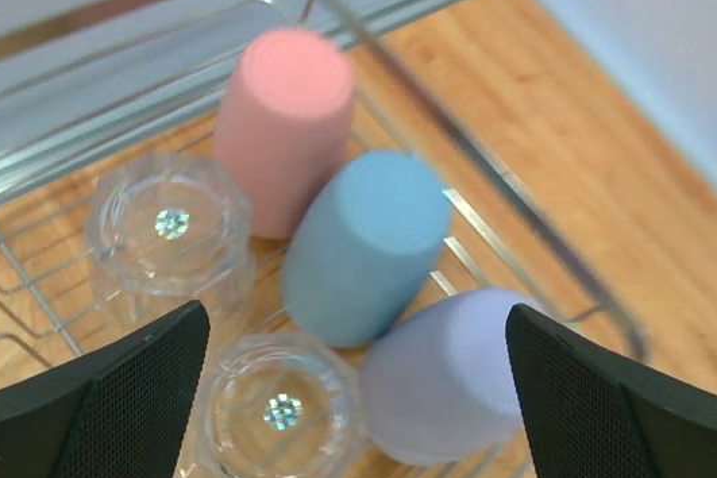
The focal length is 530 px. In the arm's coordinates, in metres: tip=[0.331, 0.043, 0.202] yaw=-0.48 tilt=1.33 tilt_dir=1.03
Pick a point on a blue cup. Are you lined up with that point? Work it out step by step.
Blue cup: at (367, 243)
Spot straight below the gripper: (315, 372)
Gap right in the image ≈ 0.017 m
Gap up in the image ≈ 0.050 m
Image right, in the arm's axes = (cos(yaw), sin(yaw)) = (cos(-0.48), sin(-0.48)) = (0.887, -0.462)
Image up, in the arm's axes = (-sin(yaw), cos(yaw)) = (0.462, 0.887)
Move = gap right × image right + gap up × image up = 0.017 × (0.887, -0.462) + 0.050 × (0.462, 0.887) = (0.038, 0.036) m
Goal = tip + move = (0.331, 0.043) + (0.038, 0.036) = (0.369, 0.079) m
Length of the move = √(0.038² + 0.036²) = 0.052 m
Lined up (within 0.02 m)? 0.052 ≥ 0.02, so no
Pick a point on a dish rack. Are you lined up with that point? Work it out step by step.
Dish rack: at (10, 308)
Spot straight below the gripper: (315, 372)
Gap right in the image ≈ -0.153 m
Gap up in the image ≈ 0.052 m
Image right, in the arm's axes = (cos(yaw), sin(yaw)) = (cos(-0.48), sin(-0.48)) = (0.887, -0.462)
Image up, in the arm's axes = (-sin(yaw), cos(yaw)) = (0.462, 0.887)
Move = gap right × image right + gap up × image up = -0.153 × (0.887, -0.462) + 0.052 × (0.462, 0.887) = (-0.112, 0.117) m
Goal = tip + move = (0.331, 0.043) + (-0.112, 0.117) = (0.219, 0.160) m
Length of the move = √((-0.112)² + 0.117²) = 0.162 m
Lined up (within 0.02 m)? 0.162 ≥ 0.02, so no
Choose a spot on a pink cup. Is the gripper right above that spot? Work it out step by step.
Pink cup: at (286, 112)
Spot straight below the gripper: (315, 372)
Gap right in the image ≈ -0.022 m
Gap up in the image ≈ 0.107 m
Image right, in the arm's axes = (cos(yaw), sin(yaw)) = (cos(-0.48), sin(-0.48)) = (0.887, -0.462)
Image up, in the arm's axes = (-sin(yaw), cos(yaw)) = (0.462, 0.887)
Move = gap right × image right + gap up × image up = -0.022 × (0.887, -0.462) + 0.107 × (0.462, 0.887) = (0.030, 0.105) m
Goal = tip + move = (0.331, 0.043) + (0.030, 0.105) = (0.361, 0.148) m
Length of the move = √(0.030² + 0.105²) = 0.109 m
Lined up (within 0.02 m)? 0.109 ≥ 0.02, so no
